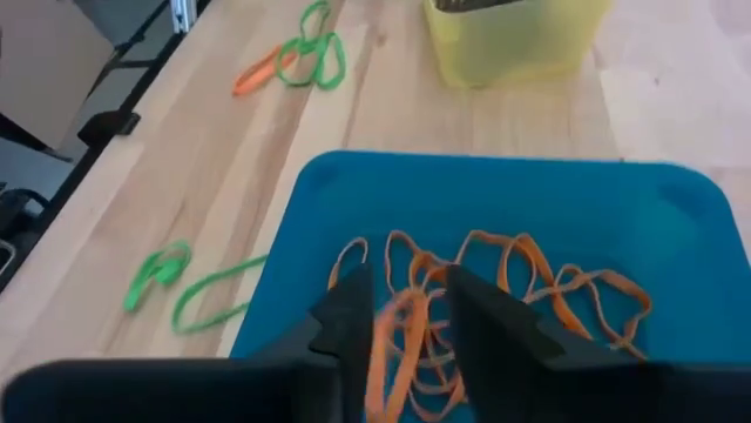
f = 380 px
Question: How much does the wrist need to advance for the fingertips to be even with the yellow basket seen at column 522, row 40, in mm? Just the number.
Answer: 200

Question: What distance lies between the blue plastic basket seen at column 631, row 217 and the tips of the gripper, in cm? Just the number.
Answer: 12.4

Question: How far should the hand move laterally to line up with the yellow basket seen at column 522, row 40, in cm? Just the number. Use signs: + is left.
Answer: -9.2

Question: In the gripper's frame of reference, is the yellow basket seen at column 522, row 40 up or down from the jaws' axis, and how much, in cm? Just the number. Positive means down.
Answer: -7.6

